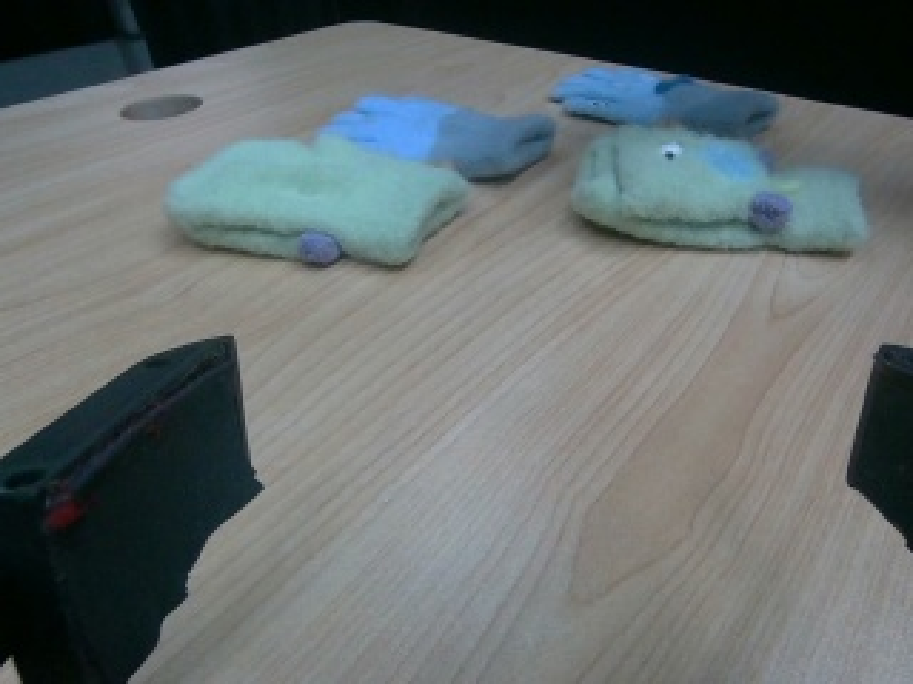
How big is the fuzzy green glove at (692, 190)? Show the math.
Physical size ≈ 11.2 cm
Edge pixels: (581, 171), (865, 220)
Size in the image = √((865 - 581)² + (220 - 171)²) = 288 px
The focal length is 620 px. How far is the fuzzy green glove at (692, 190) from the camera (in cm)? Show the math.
Distance = focal length × physical size / size in the image = 620 × 11.2 / 288 = 24.1 cm
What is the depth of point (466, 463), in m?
0.165
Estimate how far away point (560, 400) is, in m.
0.183
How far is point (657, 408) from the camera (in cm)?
18.0
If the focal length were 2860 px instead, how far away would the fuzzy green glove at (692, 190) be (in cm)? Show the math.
Distance = focal length × physical size / size in the image = 2860 × 11.2 / 288 = 111.2 cm
